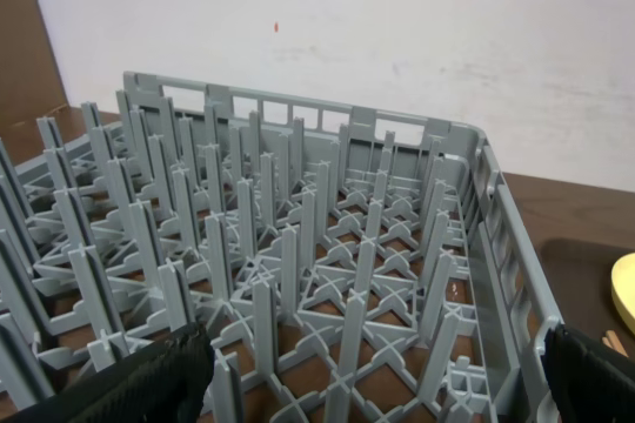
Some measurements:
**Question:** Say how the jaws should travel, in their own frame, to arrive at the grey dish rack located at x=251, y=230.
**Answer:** Left: 10.7 cm, down: 8.8 cm, forward: 21.8 cm

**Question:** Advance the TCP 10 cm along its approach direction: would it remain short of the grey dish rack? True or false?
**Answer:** True

